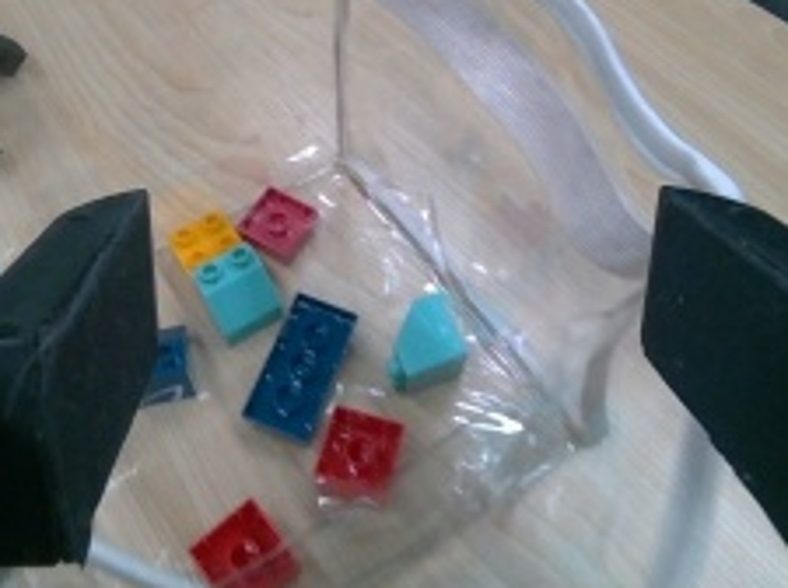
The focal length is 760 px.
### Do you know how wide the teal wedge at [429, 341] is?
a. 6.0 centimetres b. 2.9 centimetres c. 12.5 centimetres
b

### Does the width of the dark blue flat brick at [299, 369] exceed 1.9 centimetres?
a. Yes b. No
a

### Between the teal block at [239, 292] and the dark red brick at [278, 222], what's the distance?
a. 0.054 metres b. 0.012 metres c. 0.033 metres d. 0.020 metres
a

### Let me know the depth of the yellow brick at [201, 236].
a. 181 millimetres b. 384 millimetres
b

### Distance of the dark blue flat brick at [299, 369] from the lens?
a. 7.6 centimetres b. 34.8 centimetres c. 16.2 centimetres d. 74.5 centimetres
b

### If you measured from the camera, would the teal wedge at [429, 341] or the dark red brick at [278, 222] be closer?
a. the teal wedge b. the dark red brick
a

